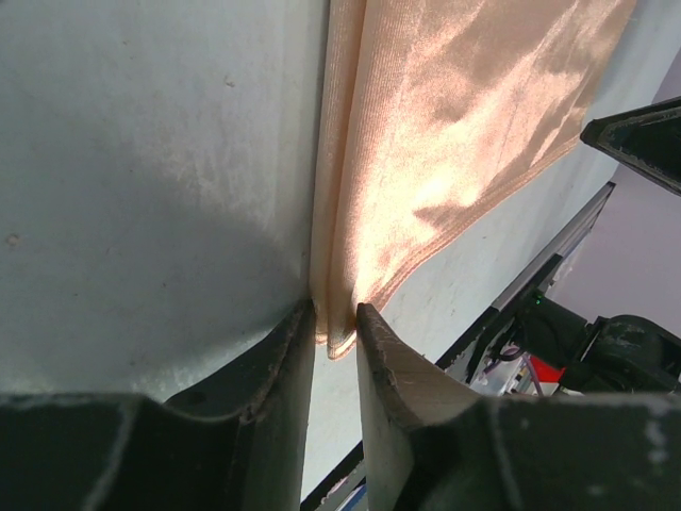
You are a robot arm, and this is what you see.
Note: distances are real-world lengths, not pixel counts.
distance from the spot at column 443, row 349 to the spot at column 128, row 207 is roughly 11.8 inches
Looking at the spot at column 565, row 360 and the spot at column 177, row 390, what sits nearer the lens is the spot at column 177, row 390.
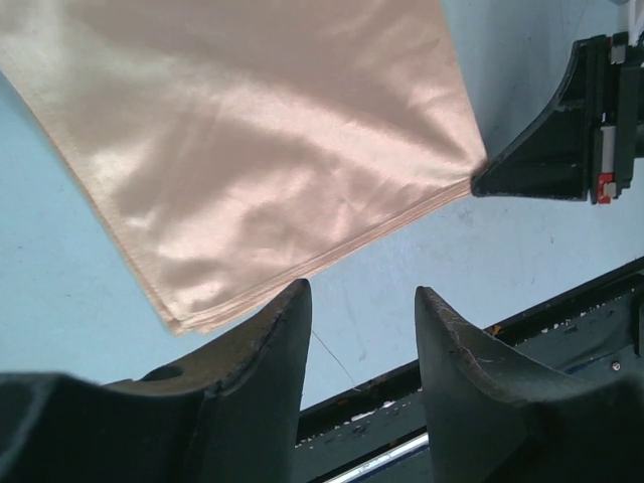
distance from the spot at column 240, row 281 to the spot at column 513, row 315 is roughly 9.6 inches
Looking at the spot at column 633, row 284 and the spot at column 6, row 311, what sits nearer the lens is the spot at column 6, row 311.
